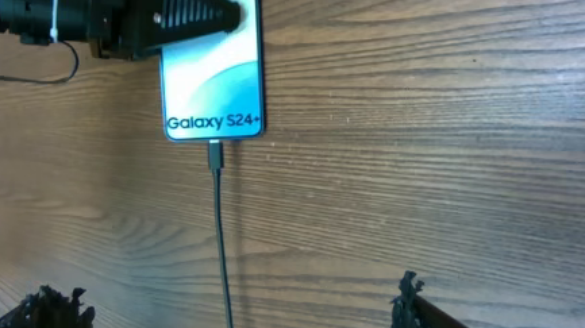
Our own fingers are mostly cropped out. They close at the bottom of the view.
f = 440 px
Is the phone at (212, 62) within a radius of 0.2 metres around the gripper fingertips?
No

